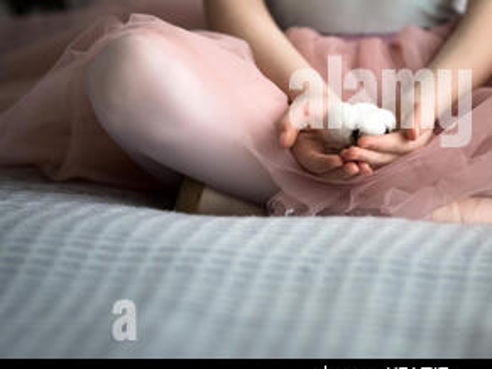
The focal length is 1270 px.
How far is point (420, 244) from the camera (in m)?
1.136
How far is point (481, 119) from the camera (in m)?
1.267
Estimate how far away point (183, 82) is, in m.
1.217
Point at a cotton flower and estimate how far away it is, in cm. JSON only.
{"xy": [357, 122], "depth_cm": 124.0}
